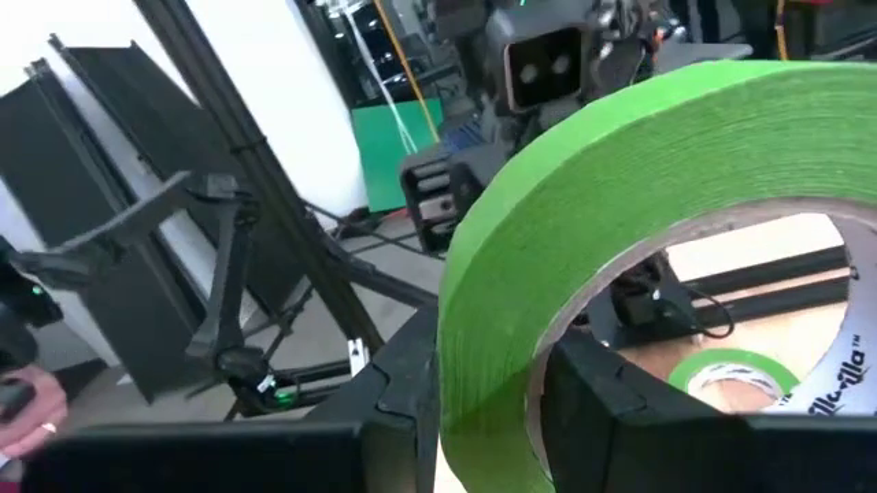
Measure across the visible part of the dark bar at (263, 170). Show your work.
Real span ≈ 3.8 cm
Opposite edges: (249, 180), (278, 162)
Apparent span = √((278 − 249)² + (180 − 162)²) = 34 px
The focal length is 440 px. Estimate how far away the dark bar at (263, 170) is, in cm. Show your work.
Depth = focal length × real span ÷ apparent span = 440 × 3.8 ÷ 34 = 49.2 cm
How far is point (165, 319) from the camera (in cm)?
242.2
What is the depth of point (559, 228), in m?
0.071
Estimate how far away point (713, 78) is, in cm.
6.8
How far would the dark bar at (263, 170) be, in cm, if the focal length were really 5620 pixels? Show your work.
Depth = focal length × real span ÷ apparent span = 5620 × 3.8 ÷ 34 = 628.1 cm
